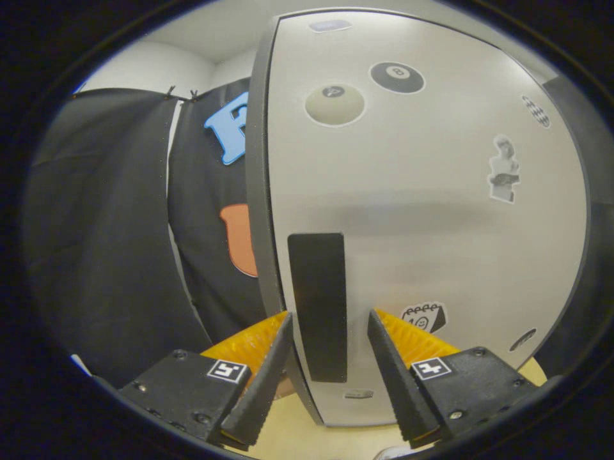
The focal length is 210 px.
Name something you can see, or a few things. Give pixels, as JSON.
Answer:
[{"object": "cabinet", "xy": [539, 239]}, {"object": "tall black handle", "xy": [318, 300]}, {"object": "black cloth wall", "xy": [99, 223]}]

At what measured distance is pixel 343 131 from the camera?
0.146 meters

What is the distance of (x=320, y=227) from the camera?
0.522 feet

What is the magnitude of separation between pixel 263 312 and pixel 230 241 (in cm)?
34.8

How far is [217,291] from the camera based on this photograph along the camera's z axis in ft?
2.507

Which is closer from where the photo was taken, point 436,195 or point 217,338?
point 436,195

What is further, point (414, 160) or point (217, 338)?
point (217, 338)

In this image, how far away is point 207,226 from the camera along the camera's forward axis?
758 millimetres

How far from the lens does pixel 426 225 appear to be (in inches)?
5.50

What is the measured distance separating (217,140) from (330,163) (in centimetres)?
81.2

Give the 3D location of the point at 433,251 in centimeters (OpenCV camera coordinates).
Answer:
(9.9, 1.9, 14.0)

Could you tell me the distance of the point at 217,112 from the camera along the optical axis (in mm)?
729

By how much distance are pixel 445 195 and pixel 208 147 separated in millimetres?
898

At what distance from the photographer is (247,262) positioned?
73.9 centimetres

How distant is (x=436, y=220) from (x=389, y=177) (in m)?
0.053

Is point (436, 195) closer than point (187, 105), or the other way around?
point (436, 195)

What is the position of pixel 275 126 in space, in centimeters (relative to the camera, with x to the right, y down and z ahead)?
(-3.0, -10.6, 16.0)

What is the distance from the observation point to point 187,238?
76.4cm
